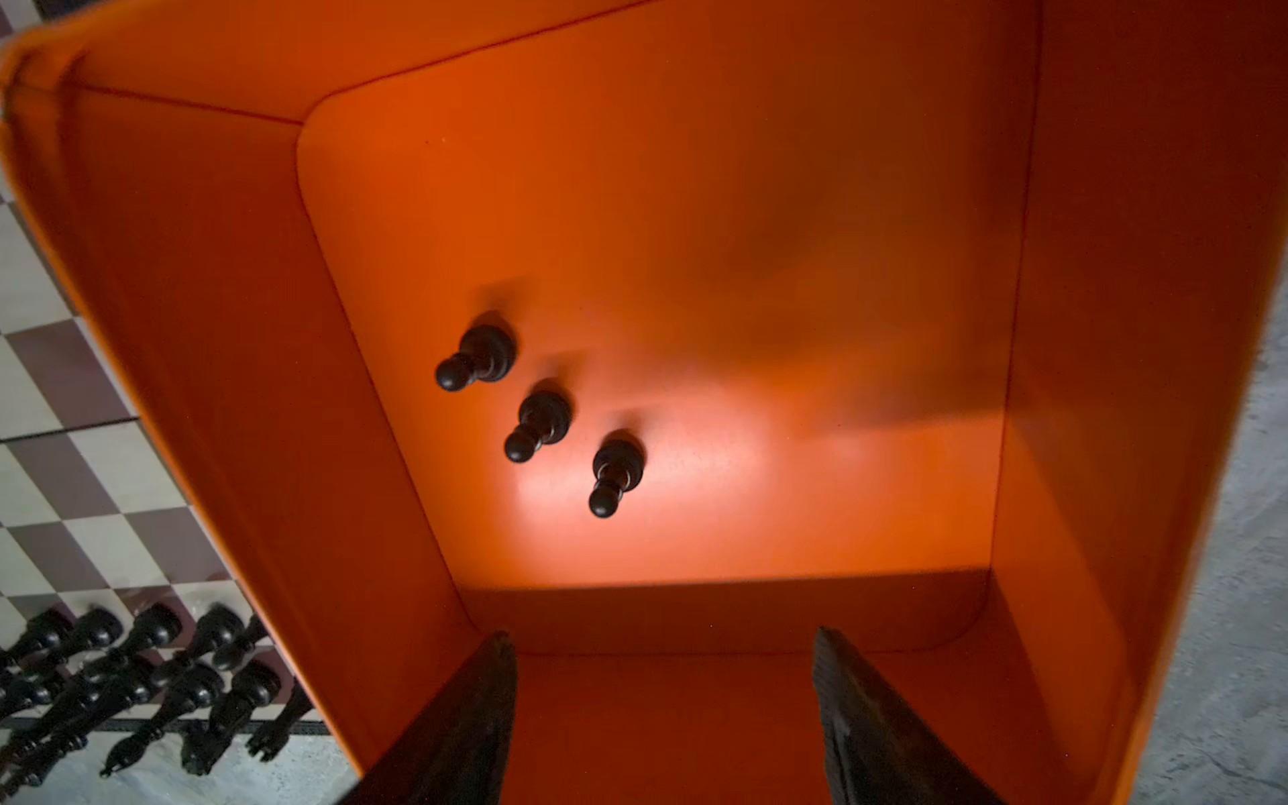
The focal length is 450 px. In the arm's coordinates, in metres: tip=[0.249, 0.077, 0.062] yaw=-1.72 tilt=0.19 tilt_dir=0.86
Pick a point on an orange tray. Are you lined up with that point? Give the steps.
Orange tray: at (883, 249)
Spot straight below the gripper: (683, 500)
Error right in the picture ≈ 0.048 m
Error up in the picture ≈ 0.073 m
Picture right, in the arm's axes = (cos(yaw), sin(yaw)) = (cos(-1.72), sin(-1.72)) = (-0.149, -0.989)
Picture up, in the arm's axes = (-sin(yaw), cos(yaw)) = (0.989, -0.149)
Move = error right × picture right + error up × picture up = 0.048 × (-0.149, -0.989) + 0.073 × (0.989, -0.149) = (0.065, -0.058) m
Target = tip + move = (0.249, 0.077) + (0.065, -0.058) = (0.314, 0.019) m
Length of the move = √(0.065² + (-0.058)²) = 0.087 m
Lined up (within 0.02 m)? 0.087 ≥ 0.02, so no
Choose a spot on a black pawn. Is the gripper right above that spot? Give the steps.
Black pawn: at (485, 359)
Spot straight below the gripper: (683, 500)
Error right in the picture ≈ -0.054 m
Error up in the picture ≈ 0.045 m
Picture right, in the arm's axes = (cos(yaw), sin(yaw)) = (cos(-1.72), sin(-1.72)) = (-0.149, -0.989)
Picture up, in the arm's axes = (-sin(yaw), cos(yaw)) = (0.989, -0.149)
Move = error right × picture right + error up × picture up = -0.054 × (-0.149, -0.989) + 0.045 × (0.989, -0.149) = (0.053, 0.047) m
Target = tip + move = (0.249, 0.077) + (0.053, 0.047) = (0.302, 0.124) m
Length of the move = √(0.053² + 0.047²) = 0.071 m
Lined up (within 0.02 m)? 0.071 ≥ 0.02, so no
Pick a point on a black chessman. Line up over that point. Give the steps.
Black chessman: at (257, 683)
Spot straight below the gripper: (683, 500)
Error right in the picture ≈ -0.169 m
Error up in the picture ≈ -0.084 m
Picture right, in the arm's axes = (cos(yaw), sin(yaw)) = (cos(-1.72), sin(-1.72)) = (-0.149, -0.989)
Picture up, in the arm's axes = (-sin(yaw), cos(yaw)) = (0.989, -0.149)
Move = error right × picture right + error up × picture up = -0.169 × (-0.149, -0.989) + (-0.084) × (0.989, -0.149) = (-0.058, 0.180) m
Target = tip + move = (0.249, 0.077) + (-0.058, 0.180) = (0.191, 0.257) m
Length of the move = √((-0.058)² + 0.180²) = 0.189 m
Lined up before moving (within 0.02 m)? 0.189 ≥ 0.02, so no
